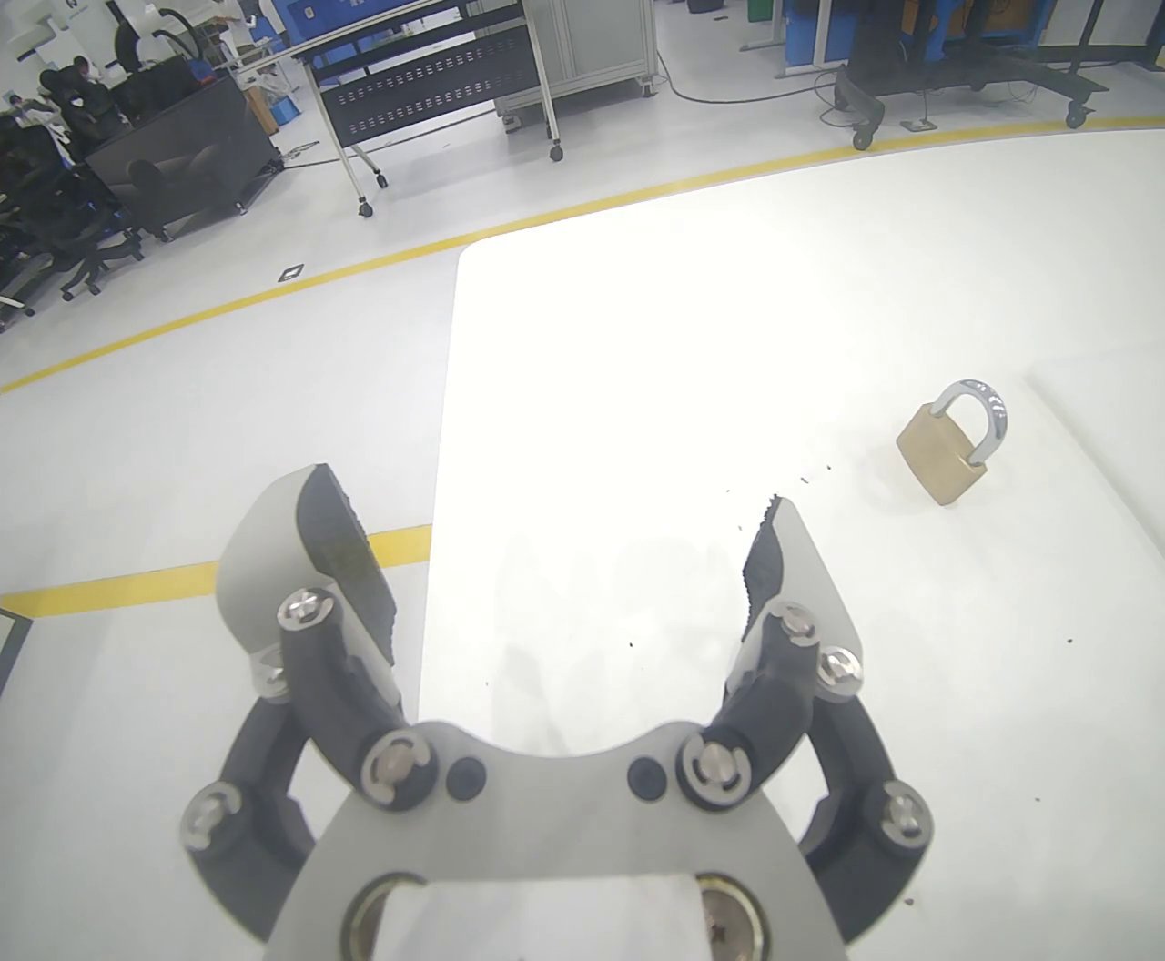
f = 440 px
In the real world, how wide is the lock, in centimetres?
5.5 centimeters

